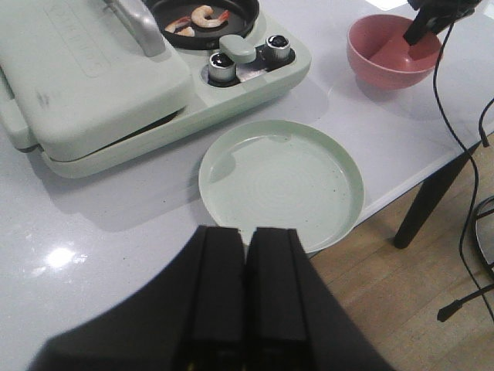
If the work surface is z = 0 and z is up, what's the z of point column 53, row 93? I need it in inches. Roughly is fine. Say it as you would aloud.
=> Four inches
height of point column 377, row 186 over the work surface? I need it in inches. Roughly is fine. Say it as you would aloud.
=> Zero inches
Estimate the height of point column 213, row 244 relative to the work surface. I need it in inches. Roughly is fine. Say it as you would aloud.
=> Ten inches
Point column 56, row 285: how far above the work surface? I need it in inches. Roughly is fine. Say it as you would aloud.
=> Zero inches
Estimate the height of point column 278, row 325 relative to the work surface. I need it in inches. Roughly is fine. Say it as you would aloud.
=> Eleven inches
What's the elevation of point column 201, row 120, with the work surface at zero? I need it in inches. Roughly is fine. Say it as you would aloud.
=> Two inches
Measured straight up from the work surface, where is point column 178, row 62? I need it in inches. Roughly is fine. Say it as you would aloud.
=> Four inches
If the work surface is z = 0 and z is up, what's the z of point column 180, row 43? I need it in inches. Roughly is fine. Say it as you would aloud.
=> Three inches
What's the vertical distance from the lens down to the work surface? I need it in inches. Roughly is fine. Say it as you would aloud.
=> Fourteen inches
